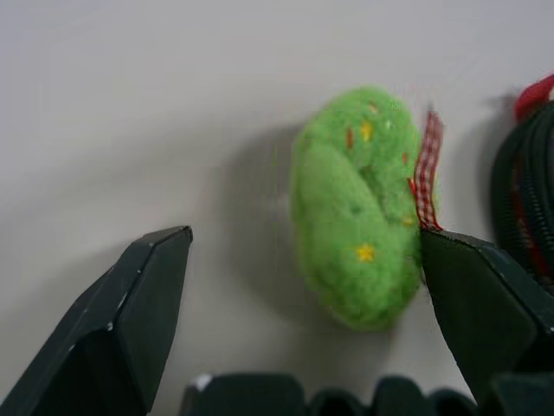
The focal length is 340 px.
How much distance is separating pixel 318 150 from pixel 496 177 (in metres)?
0.09

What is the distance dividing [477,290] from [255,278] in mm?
57

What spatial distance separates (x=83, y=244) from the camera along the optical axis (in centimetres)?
9.3

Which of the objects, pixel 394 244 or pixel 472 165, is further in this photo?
pixel 472 165

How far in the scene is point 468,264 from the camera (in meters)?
0.07

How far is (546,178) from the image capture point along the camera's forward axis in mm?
112

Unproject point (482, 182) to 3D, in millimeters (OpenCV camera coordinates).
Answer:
(82, -11, 134)

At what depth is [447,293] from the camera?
83mm

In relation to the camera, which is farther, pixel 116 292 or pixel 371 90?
pixel 371 90

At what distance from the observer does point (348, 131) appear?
0.09 m

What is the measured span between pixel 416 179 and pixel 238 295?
63 mm

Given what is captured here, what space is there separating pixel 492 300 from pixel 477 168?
0.08m

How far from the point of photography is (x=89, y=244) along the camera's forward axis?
0.307 feet

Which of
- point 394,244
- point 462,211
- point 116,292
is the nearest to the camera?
point 116,292

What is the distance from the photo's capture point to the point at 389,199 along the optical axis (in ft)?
0.31

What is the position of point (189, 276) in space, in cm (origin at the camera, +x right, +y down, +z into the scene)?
(-2.5, 1.9, 9.7)

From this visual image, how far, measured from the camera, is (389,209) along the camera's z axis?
0.306 ft

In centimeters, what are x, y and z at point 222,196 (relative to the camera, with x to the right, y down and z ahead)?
(-1.7, -0.4, 10.8)

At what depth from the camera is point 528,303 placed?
0.201ft

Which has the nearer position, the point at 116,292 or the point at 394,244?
the point at 116,292

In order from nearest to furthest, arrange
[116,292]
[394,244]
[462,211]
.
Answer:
[116,292], [394,244], [462,211]

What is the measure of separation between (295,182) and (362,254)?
0.081ft
